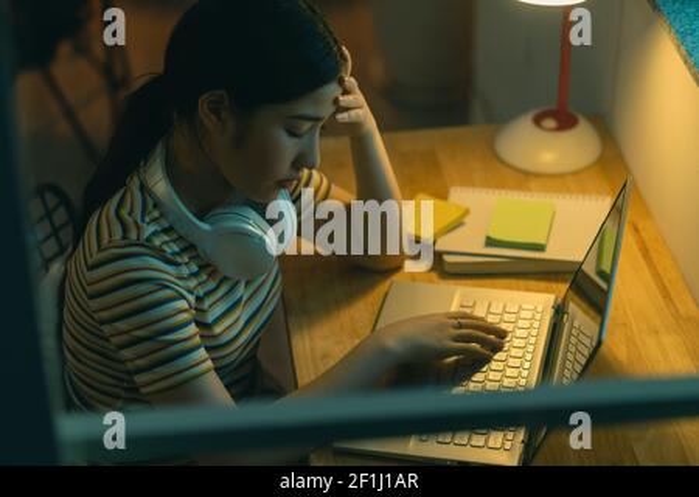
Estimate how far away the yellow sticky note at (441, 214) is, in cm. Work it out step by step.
Edge pixels: (414, 213), (468, 213)
Physical size ≈ 7.3 cm
Apparent size = 468 - 414 = 54 px
Focal length ≈ 1890 px
Distance from the camera = focal length * physical size / apparent size = 1890 * 7.3 / 54 = 255.5 cm
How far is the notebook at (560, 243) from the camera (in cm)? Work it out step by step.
Edge pixels: (447, 196), (611, 204)
Physical size ≈ 22.0 cm
Apparent size = sqrt((611 - 447)^2 + (204 - 196)^2) = 164 px
Distance from the camera = focal length * physical size / apparent size = 1890 * 22.0 / 164 = 253.5 cm
